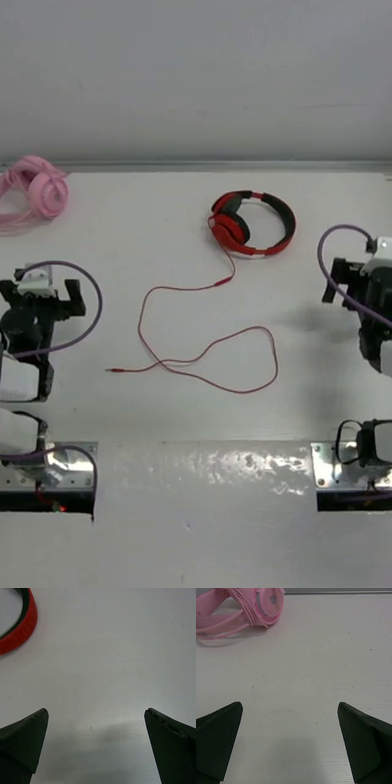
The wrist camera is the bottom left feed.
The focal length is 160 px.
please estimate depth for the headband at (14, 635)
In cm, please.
24.5
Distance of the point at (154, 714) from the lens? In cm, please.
12.7
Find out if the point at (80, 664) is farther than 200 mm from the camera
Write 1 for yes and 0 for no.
1
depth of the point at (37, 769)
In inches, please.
8.2
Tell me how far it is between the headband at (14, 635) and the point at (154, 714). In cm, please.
23.1
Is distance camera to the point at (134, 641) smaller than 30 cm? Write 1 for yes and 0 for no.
1
